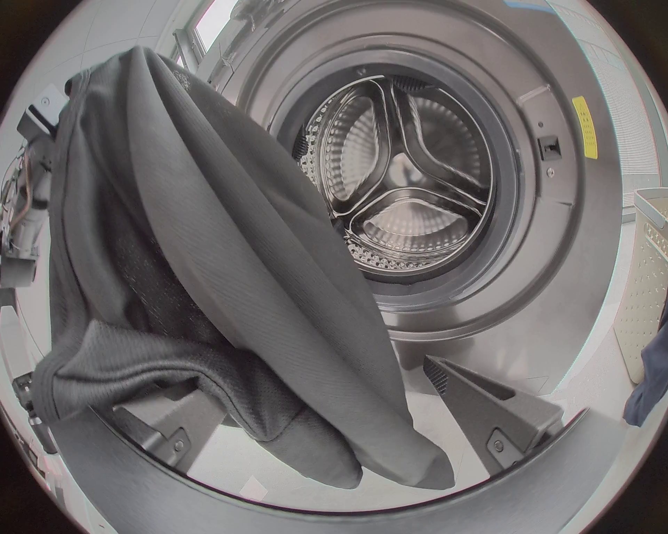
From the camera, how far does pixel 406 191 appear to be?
0.421 meters

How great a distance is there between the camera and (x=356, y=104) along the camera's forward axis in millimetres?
364

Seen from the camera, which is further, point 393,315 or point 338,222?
point 338,222

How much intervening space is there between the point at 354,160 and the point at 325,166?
88mm

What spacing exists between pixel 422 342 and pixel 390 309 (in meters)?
0.080

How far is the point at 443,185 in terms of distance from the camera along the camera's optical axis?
0.367 meters

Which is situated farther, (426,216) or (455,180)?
(426,216)

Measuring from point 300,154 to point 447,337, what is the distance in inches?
14.38

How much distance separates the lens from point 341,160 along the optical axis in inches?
18.37

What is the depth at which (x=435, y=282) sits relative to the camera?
0.226 meters

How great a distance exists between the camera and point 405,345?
0.282 metres

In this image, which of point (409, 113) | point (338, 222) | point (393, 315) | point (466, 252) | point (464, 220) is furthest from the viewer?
point (338, 222)

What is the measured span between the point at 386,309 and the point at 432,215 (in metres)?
0.307

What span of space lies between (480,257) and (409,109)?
38.2 cm

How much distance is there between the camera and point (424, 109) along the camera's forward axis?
0.300m

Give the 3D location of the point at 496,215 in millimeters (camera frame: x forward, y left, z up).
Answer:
(139, -163, 51)

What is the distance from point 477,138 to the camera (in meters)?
0.279

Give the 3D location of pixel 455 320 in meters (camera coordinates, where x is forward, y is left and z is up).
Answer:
(0.214, -0.167, -0.075)

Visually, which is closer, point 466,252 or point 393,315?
point 466,252

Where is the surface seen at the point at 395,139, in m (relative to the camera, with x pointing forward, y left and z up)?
(0.358, -0.144, 0.300)

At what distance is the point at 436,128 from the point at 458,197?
0.171 metres

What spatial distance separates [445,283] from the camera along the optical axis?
20.0 centimetres

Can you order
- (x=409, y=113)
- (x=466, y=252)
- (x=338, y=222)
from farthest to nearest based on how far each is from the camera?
(x=338, y=222)
(x=409, y=113)
(x=466, y=252)
